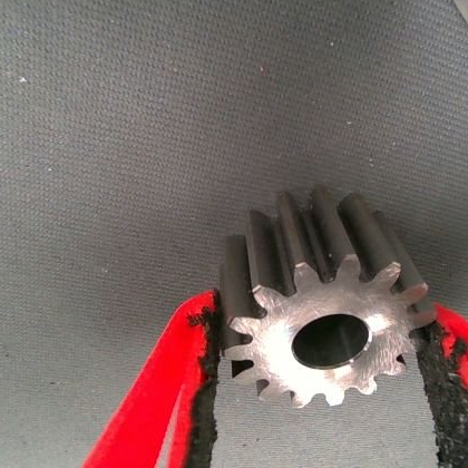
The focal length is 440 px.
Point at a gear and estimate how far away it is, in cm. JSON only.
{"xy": [323, 292], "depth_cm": 7.6}
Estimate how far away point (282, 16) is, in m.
0.07
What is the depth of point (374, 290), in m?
0.08
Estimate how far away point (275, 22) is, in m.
0.07
